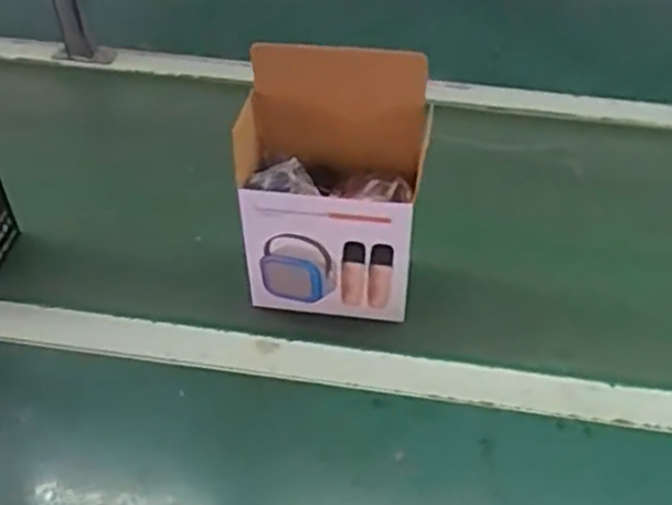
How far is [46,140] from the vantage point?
2.900 ft

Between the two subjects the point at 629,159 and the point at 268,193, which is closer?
the point at 268,193

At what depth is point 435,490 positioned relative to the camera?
56.5cm

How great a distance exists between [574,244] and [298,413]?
326 mm

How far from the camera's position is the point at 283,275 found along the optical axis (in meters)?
0.664

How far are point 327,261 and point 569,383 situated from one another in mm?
231

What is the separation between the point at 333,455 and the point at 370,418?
0.043m

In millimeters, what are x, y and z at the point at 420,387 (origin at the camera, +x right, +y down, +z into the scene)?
(72, 113, 625)

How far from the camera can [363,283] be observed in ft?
2.146

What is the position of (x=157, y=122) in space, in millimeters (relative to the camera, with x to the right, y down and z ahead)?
(-220, -161, 930)

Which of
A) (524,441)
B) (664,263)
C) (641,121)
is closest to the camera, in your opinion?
(524,441)

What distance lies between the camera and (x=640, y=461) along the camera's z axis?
22.39 inches

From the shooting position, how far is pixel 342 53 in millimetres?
580

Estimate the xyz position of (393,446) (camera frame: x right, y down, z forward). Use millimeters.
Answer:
(46, 153, 589)

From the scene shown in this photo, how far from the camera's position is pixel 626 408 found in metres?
0.606

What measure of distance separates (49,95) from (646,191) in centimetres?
71.9

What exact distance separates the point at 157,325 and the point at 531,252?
35.9 centimetres

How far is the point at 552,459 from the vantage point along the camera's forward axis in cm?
57.3

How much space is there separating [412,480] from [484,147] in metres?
0.410

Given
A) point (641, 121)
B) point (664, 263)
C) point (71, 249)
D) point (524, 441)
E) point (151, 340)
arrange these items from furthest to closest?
point (641, 121) → point (71, 249) → point (664, 263) → point (151, 340) → point (524, 441)

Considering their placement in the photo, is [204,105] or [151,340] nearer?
[151,340]

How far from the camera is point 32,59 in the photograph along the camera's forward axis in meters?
1.035

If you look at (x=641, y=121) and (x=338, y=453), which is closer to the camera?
(x=338, y=453)
